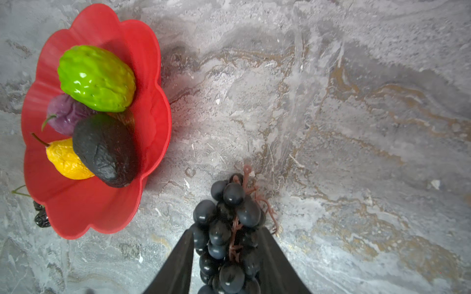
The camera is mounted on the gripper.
Suppose a check flags an error unless the purple fruit located at (67, 111) sits right of the gripper from the camera's view. Would the check pass? Answer in JSON. -> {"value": "no"}
Trimming the picture strip by strip from its top, does the dark avocado survive longer than the bumpy green ball? Answer in JSON. -> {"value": "yes"}
If I draw an arrow from the purple fruit located at (67, 111) to the gripper, does it point right or left? Answer in JSON. -> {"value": "right"}
